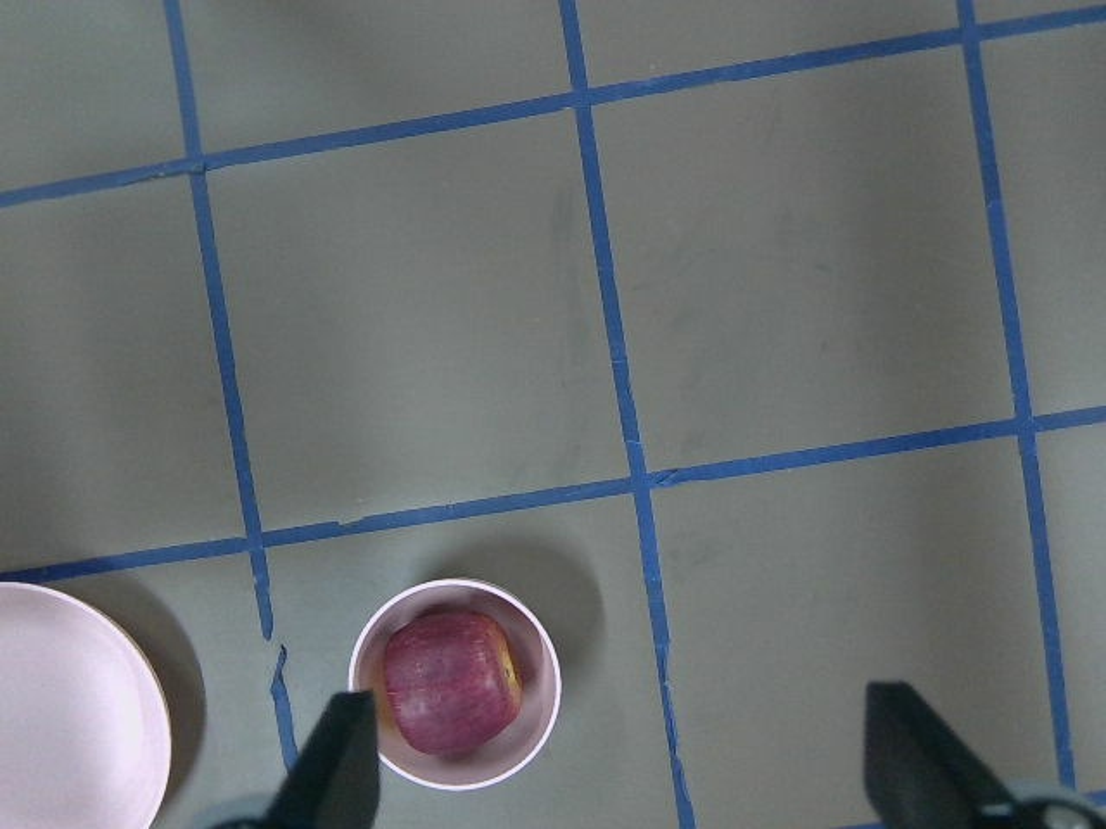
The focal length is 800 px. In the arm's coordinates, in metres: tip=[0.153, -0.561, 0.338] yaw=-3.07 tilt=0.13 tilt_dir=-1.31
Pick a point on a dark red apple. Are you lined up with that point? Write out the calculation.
Dark red apple: at (451, 677)
Where the gripper would land: (596, 523)
Offset right in the image ≈ -0.081 m
Offset up in the image ≈ -0.075 m
Image right, in the arm's axes = (cos(yaw), sin(yaw)) = (cos(-3.07), sin(-3.07)) = (-0.997, -0.072)
Image up, in the arm's axes = (-sin(yaw), cos(yaw)) = (0.072, -0.997)
Move = offset right × image right + offset up × image up = -0.081 × (-0.997, -0.072) + (-0.075) × (0.072, -0.997) = (0.075, 0.081) m
New position = tip + move = (0.153, -0.561) + (0.075, 0.081) = (0.228, -0.480) m
Distance to move = √(0.075² + 0.081²) = 0.110 m
Lined up (within 0.02 m)? 0.110 ≥ 0.02, so no
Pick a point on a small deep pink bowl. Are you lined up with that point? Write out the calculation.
Small deep pink bowl: at (521, 741)
Where the gripper would land: (596, 523)
Offset right in the image ≈ -0.047 m
Offset up in the image ≈ -0.121 m
Image right, in the arm's axes = (cos(yaw), sin(yaw)) = (cos(-3.07), sin(-3.07)) = (-0.997, -0.072)
Image up, in the arm's axes = (-sin(yaw), cos(yaw)) = (0.072, -0.997)
Move = offset right × image right + offset up × image up = -0.047 × (-0.997, -0.072) + (-0.121) × (0.072, -0.997) = (0.038, 0.124) m
New position = tip + move = (0.153, -0.561) + (0.038, 0.124) = (0.191, -0.437) m
Distance to move = √(0.038² + 0.124²) = 0.130 m
Lined up (within 0.02 m)? 0.130 ≥ 0.02, so no
